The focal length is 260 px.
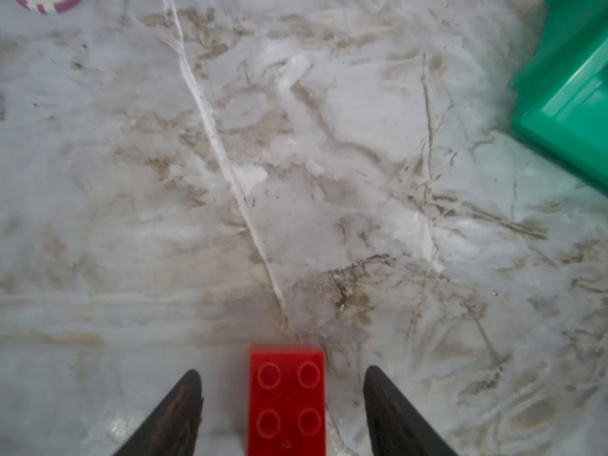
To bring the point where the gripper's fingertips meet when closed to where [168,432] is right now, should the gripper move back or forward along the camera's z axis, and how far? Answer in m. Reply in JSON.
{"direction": "back", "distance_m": 0.031}

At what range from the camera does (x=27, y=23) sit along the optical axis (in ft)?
0.439

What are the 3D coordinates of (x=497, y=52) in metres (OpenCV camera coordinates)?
(0.140, -0.120, 0.205)

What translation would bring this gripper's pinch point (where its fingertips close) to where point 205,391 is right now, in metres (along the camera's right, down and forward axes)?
(-0.037, 0.017, 0.019)

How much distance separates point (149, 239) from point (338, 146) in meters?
0.116

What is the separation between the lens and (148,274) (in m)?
0.118

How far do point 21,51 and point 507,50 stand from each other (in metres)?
0.315

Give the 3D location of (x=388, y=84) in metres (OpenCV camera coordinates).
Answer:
(0.055, -0.089, 0.178)

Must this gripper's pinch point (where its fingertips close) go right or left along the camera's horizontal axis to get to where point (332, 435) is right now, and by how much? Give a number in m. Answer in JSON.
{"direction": "right", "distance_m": 0.022}

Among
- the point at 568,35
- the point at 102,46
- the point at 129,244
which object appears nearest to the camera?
the point at 129,244

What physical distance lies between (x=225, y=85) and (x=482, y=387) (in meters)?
0.213

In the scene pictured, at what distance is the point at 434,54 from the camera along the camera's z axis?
19.2 centimetres

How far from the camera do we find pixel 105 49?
0.460 ft

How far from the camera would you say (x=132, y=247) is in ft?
0.390

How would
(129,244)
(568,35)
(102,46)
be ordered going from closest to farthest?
(129,244), (102,46), (568,35)

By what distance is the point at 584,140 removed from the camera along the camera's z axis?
154mm

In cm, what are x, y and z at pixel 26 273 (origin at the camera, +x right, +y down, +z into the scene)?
(-12.9, 1.9, 10.6)

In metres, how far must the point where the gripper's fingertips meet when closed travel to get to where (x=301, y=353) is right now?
0.015

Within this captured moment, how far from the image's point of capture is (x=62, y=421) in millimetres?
97

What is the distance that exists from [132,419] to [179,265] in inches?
2.56

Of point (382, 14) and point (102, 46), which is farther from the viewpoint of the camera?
point (382, 14)

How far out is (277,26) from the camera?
0.170 meters

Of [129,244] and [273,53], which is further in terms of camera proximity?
[273,53]

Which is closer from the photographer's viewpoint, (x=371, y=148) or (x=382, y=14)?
(x=371, y=148)

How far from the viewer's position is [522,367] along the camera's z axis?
0.491 feet

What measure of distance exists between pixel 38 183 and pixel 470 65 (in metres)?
0.275

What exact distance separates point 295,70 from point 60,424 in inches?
8.21
